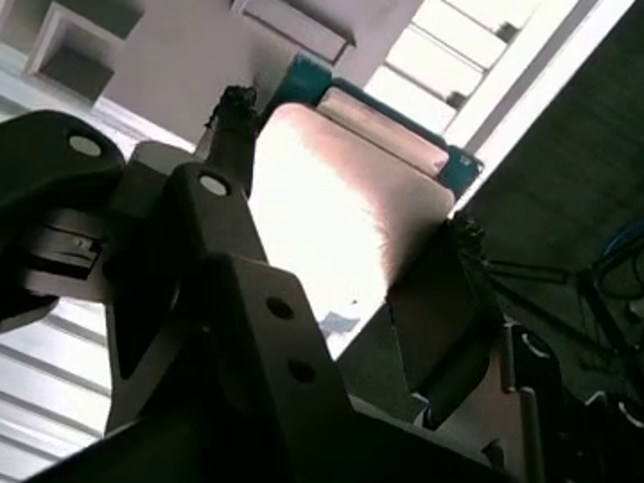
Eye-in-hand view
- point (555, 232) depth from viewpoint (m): 1.41
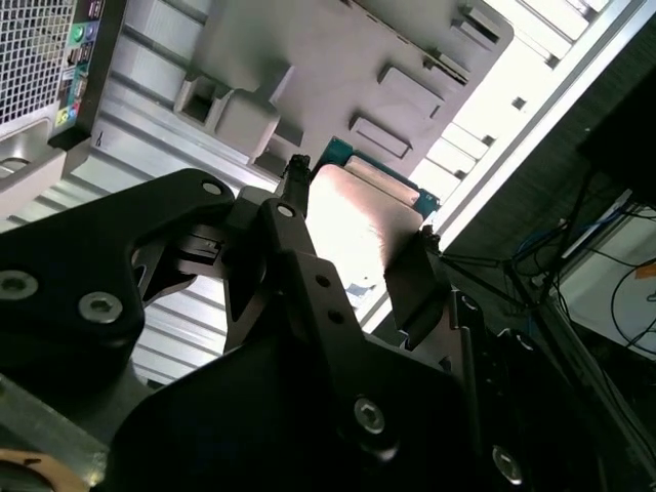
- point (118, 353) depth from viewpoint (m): 0.06
